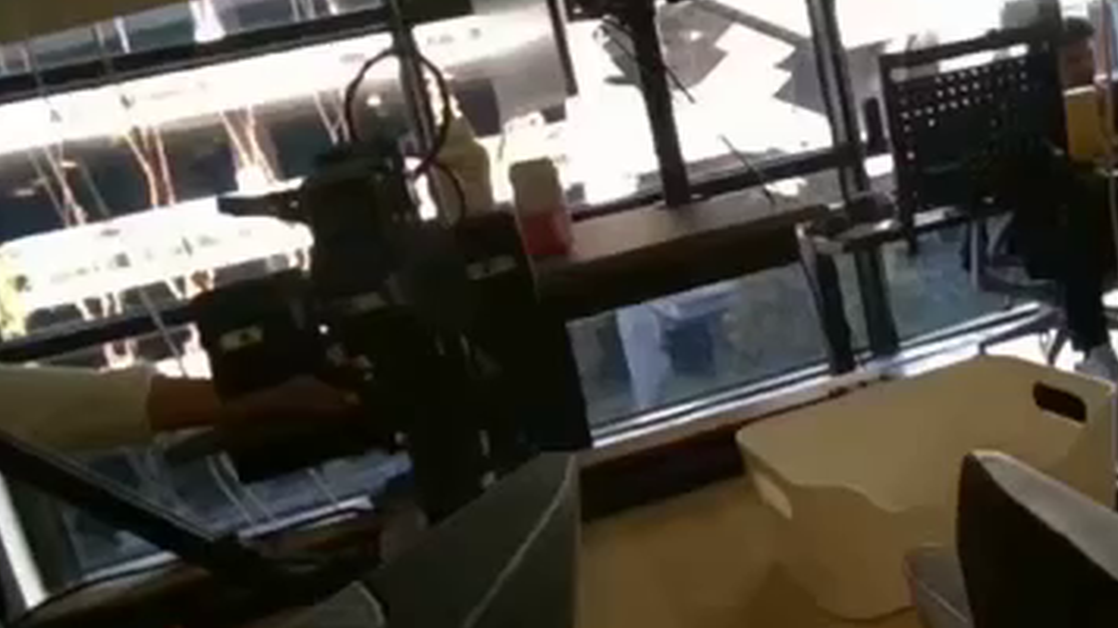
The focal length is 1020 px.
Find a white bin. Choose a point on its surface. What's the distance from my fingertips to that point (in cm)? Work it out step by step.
Where the fingertips would meet: pixel (785, 492), depth ≈ 10.9 cm
White bin: pixel (849, 460), depth ≈ 66.5 cm
Forward = object depth - fingertip depth = 66.5 - 10.9 = 55.6 cm
Right of the fingertips ≈ 9.6 cm
Down from the fingertips ≈ 7.3 cm
Total distance = sqrt(forward^2 + right^2 + down^2) = sqrt(55.6^2 + 9.6^2 + 7.3^2) = 56.9 cm
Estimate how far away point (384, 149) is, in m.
0.62
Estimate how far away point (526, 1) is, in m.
2.40
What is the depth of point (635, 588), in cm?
63.7
